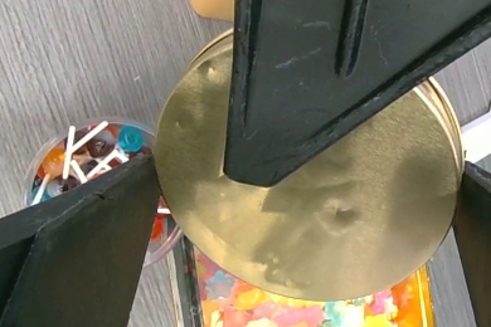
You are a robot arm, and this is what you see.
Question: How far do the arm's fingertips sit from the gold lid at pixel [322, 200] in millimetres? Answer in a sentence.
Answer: The gold lid at pixel [322, 200] lies roughly 21 mm from the fingertips.

